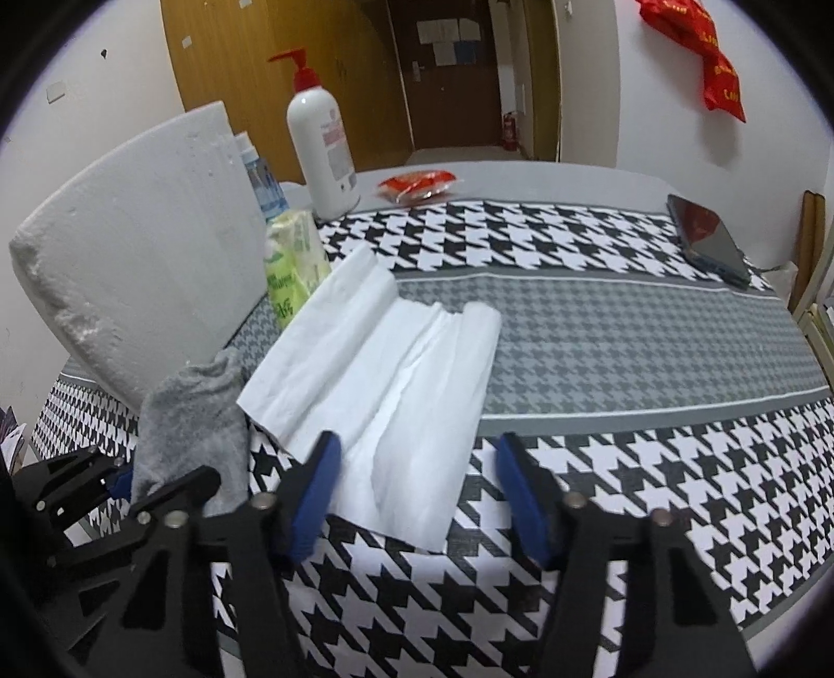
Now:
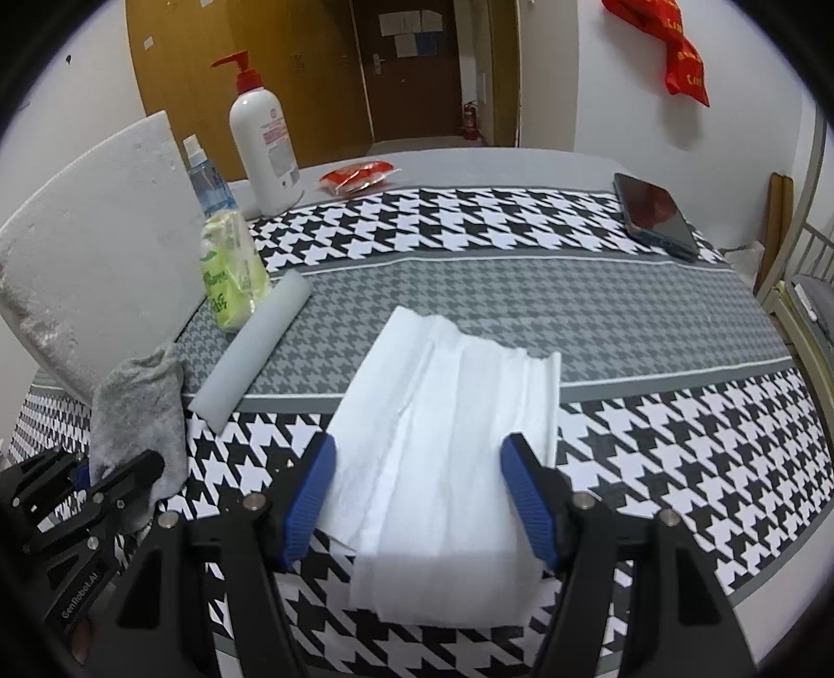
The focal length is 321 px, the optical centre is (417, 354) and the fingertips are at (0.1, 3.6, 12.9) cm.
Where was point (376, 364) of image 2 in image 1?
[442, 383]
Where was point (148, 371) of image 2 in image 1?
[210, 381]
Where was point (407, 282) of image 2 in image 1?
[484, 299]
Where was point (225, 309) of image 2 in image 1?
[291, 315]
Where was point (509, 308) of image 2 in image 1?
[585, 332]
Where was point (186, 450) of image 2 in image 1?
[247, 469]
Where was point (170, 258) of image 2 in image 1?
[226, 256]
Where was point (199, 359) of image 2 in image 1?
[256, 365]
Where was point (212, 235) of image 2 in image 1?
[279, 235]
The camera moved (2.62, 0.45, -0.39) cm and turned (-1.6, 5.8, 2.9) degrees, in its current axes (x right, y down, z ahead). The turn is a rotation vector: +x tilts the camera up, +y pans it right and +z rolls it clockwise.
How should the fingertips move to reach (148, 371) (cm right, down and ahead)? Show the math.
Match in image 1: (210, 381)
Lens distortion: too large to triangulate
Depth ≈ 13.5 cm
Right of the camera ≈ -15.5 cm
Down from the camera ≈ 1.0 cm
From the fingertips = (right, down, depth) - fingertips = (-15.5, 1.0, 13.5) - (0.1, 3.6, 12.9) = (-15.6, -2.6, 0.6) cm
Is that point where the fingertips would close? no
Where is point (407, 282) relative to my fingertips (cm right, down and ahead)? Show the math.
Match in image 1: (484, 299)
Lens distortion: small
Without the rotation = (484, 299) rotated by (1.6, -5.8, -2.9) degrees = (448, 288)
Disparity in x = 448 - 407 = 41 px
Pixels from centre = 448 - 417 = 31 px
Depth = (focal length · move right - pixels from centre · move ahead) / disparity = (321 · 2.62 - 31 · (-0.39)) / 41 = (841.02 - (-12.09)) / 41 = 853.11 / 41 = 20.8 cm
Right of the camera = (x - centre x) · depth / focal length = (407 - 417) · 20.8 / 321 = -0.6 cm
Down from the camera = (y - centre y) · depth / focal length = (282 - 354) · 20.8 / 321 = -4.7 cm
From the fingertips = (right, down, depth) - fingertips = (-0.6, -4.7, 20.8) - (0.1, 3.6, 12.9) = (-0.7, -8.3, 7.9) cm
Is that point where the fingertips would close? no
